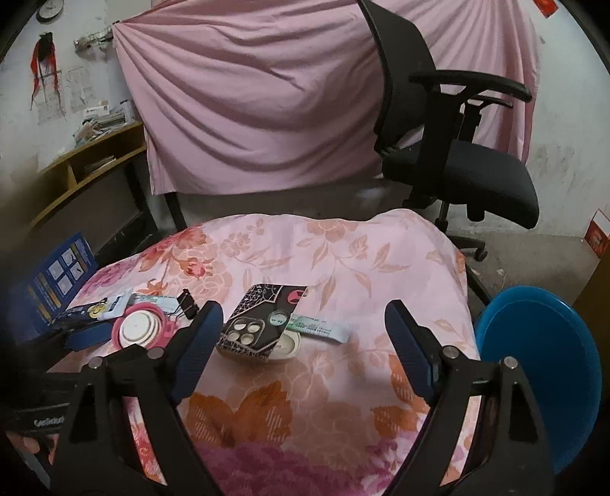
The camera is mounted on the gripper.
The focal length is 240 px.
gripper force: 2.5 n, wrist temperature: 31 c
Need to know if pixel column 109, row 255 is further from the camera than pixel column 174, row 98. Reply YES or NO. YES
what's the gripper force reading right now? the gripper force is 2.5 n.
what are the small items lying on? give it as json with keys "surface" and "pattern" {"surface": "cloth", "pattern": "floral"}
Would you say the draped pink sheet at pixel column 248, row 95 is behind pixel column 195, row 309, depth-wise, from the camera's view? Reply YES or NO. YES
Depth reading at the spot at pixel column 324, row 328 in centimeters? roughly 16.3 cm
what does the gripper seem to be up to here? it looks like it's reaching toward the small items in front of it, maybe to pick one up.
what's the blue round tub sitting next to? the cloth-covered surface
